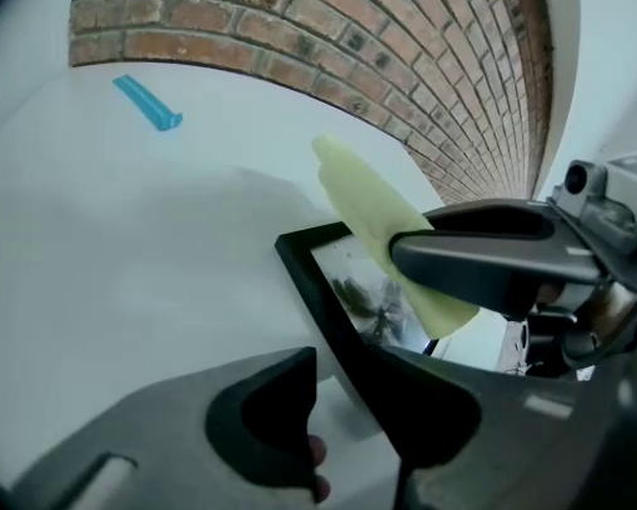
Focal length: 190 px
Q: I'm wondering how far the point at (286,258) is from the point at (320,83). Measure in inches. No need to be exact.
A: About 16 inches.
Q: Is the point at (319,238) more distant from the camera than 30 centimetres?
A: Nope
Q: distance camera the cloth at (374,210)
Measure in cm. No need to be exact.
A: 10 centimetres, roughly.
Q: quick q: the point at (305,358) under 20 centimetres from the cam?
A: Yep
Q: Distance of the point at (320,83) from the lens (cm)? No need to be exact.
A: It's roughly 32 centimetres from the lens.
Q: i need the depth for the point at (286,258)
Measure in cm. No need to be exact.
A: Looks like 12 centimetres.
